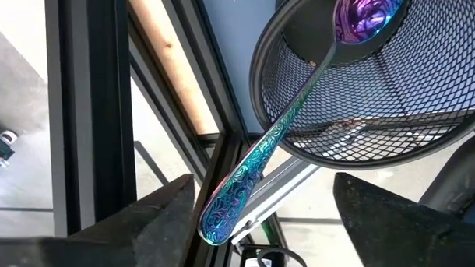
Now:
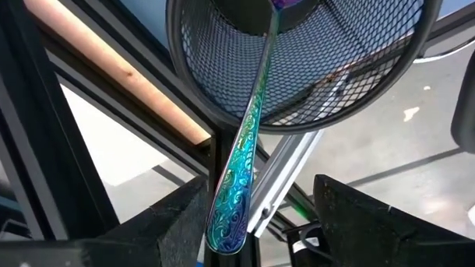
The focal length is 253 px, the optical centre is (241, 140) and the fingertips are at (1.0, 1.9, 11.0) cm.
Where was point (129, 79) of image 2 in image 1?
[165, 50]
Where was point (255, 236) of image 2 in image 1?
[232, 243]
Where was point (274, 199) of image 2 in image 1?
[260, 214]
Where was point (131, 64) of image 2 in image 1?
[179, 39]
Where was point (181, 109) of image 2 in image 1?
[203, 96]
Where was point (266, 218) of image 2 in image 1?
[248, 229]
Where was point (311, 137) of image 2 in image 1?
[313, 170]
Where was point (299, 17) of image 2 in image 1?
[347, 60]
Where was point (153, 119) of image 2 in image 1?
[170, 95]
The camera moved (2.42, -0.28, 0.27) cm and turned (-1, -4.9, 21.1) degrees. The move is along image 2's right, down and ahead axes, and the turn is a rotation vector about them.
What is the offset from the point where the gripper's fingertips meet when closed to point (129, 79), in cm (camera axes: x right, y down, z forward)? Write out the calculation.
In image 1: (165, 50)
Lens distortion: small
With the camera's turn undone = (165, 50) rotated by (1, 4.9, -21.1) degrees = (160, 76)
Disparity in x = 160 - 129 = 31 px
Pixels from centre = 160 - 241 = -81 px
Depth = (focal length * move right - pixels from centre * move ahead) / disparity = (253 * 2.42 - (-81) * 0.27) / 31 = (612.26 - (-21.87)) / 31 = 634.13 / 31 = 20.5 cm
Right of the camera = (x - centre x) * depth / focal length = (129 - 241) * 20.5 / 253 = -9.1 cm
Down from the camera = (y - centre y) * depth / focal length = (79 - 140) * 20.5 / 253 = -4.9 cm
From the fingertips = (right, down, depth) - fingertips = (-9.1, -4.9, 20.5) - (1.0, 1.9, 11.0) = (-10.1, -6.8, 9.5) cm
If I closed now, would that point be between the fingertips? no
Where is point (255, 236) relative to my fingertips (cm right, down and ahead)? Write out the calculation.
In image 1: (232, 243)
Lens distortion: small
With the camera's turn undone = (232, 243) rotated by (1, 4.9, -21.1) degrees = (290, 231)
Disparity in x = 290 - 255 = 35 px
Pixels from centre = 290 - 241 = 49 px
Depth = (focal length * move right - pixels from centre * move ahead) / disparity = (253 * 2.42 - 49 * 0.27) / 35 = (612.26 - 13.23) / 35 = 599.03 / 35 = 17.1 cm
Right of the camera = (x - centre x) * depth / focal length = (255 - 241) * 17.1 / 253 = 0.9 cm
Down from the camera = (y - centre y) * depth / focal length = (236 - 140) * 17.1 / 253 = 6.5 cm
From the fingertips = (right, down, depth) - fingertips = (0.9, 6.5, 17.1) - (1.0, 1.9, 11.0) = (-0.1, 4.6, 6.1) cm
If I closed now, would that point be between the fingertips? no
